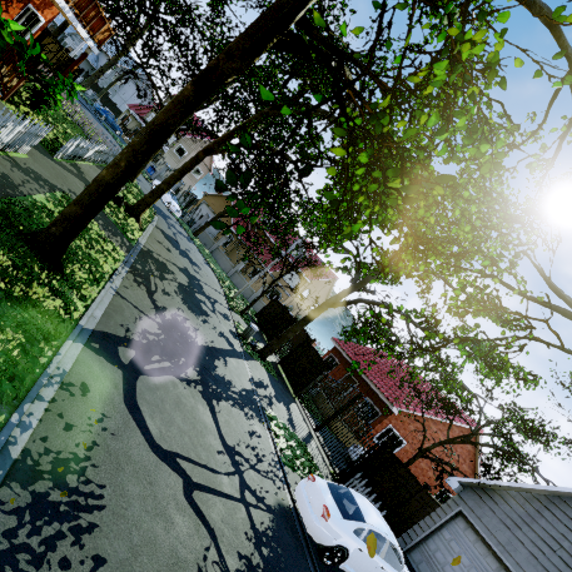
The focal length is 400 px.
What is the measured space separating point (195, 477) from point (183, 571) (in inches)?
80.0

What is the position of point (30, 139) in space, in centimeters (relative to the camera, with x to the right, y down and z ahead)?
(-742, -418, 1136)

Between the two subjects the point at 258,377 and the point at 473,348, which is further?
the point at 258,377

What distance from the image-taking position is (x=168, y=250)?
21.8 metres

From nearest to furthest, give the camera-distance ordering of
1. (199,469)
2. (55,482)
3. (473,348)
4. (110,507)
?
(55,482)
(110,507)
(473,348)
(199,469)

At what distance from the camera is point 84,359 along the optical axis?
6.67 meters

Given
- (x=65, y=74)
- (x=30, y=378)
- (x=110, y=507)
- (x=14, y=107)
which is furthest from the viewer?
(x=65, y=74)

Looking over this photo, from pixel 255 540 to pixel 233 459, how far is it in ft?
6.64

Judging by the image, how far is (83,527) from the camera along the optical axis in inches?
162

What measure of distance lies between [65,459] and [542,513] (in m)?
13.7

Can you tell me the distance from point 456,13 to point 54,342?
22.1 ft

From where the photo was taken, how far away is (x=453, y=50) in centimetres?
428

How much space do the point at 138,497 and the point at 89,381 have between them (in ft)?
6.95

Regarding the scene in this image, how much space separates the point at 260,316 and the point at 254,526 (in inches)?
1000

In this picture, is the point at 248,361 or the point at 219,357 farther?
the point at 248,361

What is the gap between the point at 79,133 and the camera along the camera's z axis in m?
23.2

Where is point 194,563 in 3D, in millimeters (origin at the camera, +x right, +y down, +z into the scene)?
(-1286, 3884, 5208)

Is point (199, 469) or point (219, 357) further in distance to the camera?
point (219, 357)

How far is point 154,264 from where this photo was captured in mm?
16543

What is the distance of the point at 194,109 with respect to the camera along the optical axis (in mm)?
8151

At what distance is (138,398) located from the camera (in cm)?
723

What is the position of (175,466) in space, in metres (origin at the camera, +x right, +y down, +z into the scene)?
(-1.94, 3.16, 6.62)

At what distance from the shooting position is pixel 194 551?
5.40 m
